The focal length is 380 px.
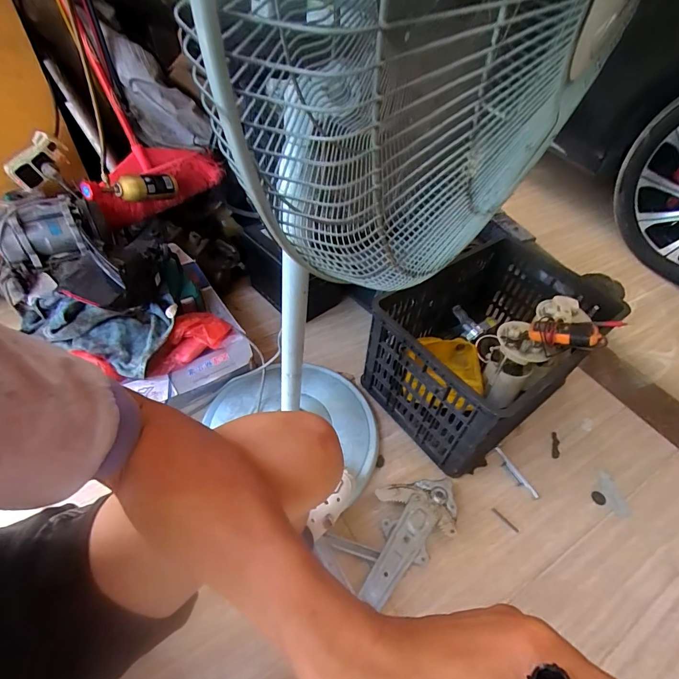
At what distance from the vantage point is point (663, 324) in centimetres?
116.2

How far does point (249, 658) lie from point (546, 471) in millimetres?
661

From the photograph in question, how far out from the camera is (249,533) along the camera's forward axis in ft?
0.70

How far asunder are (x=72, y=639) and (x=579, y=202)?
2069mm

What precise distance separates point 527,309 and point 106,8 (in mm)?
1175

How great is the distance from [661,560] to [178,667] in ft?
2.83

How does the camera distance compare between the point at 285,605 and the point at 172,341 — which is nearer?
the point at 285,605

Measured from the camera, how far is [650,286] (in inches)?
50.86

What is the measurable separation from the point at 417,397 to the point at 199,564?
60.8cm

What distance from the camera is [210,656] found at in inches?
22.87

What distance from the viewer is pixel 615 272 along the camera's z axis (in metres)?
1.34

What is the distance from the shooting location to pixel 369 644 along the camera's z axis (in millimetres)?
164

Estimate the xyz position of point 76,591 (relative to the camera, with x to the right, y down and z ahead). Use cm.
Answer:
(-24.1, 23.0, 34.7)

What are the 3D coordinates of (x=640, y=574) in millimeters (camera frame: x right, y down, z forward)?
(554, 432, 697)

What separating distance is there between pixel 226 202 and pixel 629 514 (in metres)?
1.18

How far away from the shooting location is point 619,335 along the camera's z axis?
3.593ft

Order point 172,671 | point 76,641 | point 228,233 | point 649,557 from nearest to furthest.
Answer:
point 76,641 < point 172,671 < point 649,557 < point 228,233

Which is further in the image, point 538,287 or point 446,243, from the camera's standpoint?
point 538,287

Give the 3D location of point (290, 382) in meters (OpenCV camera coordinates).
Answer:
(-0.084, 0.074, 0.656)

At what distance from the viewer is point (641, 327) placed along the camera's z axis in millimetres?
1136

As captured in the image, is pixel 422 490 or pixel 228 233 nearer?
pixel 422 490

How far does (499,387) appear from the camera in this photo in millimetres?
849

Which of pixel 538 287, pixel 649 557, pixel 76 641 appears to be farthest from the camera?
pixel 538 287
